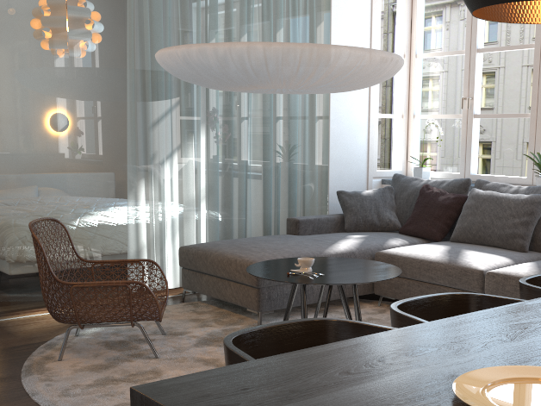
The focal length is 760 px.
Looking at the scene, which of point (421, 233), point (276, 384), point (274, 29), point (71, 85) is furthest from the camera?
point (274, 29)

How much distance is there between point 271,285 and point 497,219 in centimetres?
168

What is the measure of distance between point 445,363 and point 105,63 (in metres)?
4.07

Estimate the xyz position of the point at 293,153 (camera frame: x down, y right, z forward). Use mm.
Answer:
(-401, 189, 6250)

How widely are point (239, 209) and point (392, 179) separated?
1348mm

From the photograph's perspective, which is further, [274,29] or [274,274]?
[274,29]

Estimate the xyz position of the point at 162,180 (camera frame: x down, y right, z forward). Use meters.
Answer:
(-0.15, -0.77, 5.57)

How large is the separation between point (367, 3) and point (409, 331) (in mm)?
5059

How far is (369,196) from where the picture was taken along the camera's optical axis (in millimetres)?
6138

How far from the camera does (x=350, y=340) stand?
6.25 ft

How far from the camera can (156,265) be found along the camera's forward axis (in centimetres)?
460

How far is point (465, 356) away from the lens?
1752 millimetres

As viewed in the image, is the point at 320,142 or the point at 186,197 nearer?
the point at 186,197

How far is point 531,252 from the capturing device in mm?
5037

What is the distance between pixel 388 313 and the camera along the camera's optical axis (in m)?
5.06

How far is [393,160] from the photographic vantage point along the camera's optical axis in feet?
143

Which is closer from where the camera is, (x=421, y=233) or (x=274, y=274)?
(x=274, y=274)

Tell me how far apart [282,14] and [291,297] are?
281 centimetres

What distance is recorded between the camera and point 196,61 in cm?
416

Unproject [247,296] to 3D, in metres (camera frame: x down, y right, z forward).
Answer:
(0.59, -0.14, 4.81)

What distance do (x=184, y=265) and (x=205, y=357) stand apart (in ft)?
4.63

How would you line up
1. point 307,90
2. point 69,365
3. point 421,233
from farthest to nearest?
point 421,233 > point 307,90 > point 69,365

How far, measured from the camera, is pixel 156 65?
5.49 m
